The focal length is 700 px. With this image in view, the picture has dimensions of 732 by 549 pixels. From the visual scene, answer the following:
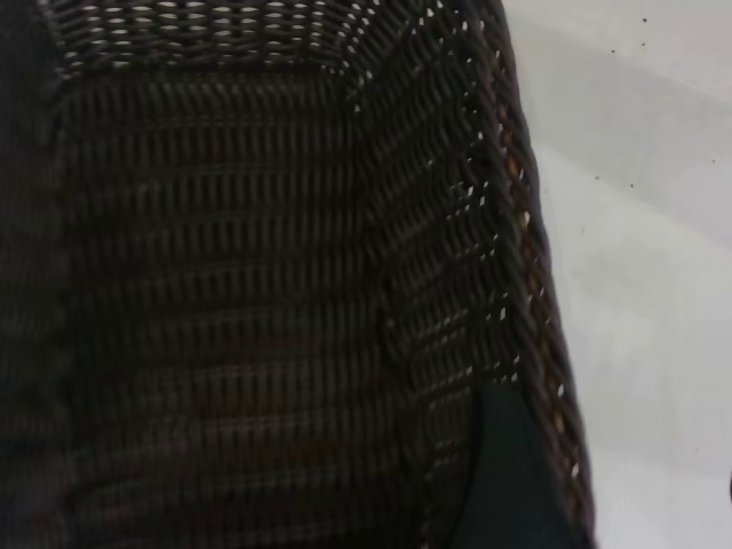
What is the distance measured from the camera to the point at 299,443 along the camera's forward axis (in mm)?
300

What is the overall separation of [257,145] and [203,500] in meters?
0.163

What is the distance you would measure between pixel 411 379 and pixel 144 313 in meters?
0.119

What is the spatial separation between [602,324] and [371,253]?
125 mm

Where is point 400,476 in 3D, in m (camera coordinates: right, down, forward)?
(0.012, 0.084, 0.302)

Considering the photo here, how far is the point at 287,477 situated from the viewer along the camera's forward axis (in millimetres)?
295

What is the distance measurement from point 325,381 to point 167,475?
7.5 cm

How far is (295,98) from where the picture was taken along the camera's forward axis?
34.8cm

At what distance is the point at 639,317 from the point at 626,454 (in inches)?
2.79

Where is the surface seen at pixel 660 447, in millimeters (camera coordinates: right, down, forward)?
(140, 81, 344)

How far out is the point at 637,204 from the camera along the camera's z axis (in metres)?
0.384

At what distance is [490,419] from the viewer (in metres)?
0.114

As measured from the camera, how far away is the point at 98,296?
11.89 inches

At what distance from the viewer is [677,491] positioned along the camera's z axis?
33.9 centimetres

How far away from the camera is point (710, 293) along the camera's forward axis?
0.374 metres

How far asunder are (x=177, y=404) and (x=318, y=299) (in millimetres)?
76

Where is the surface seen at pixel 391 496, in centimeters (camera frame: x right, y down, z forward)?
(0.8, 9.1, 29.9)

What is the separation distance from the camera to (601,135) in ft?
1.293
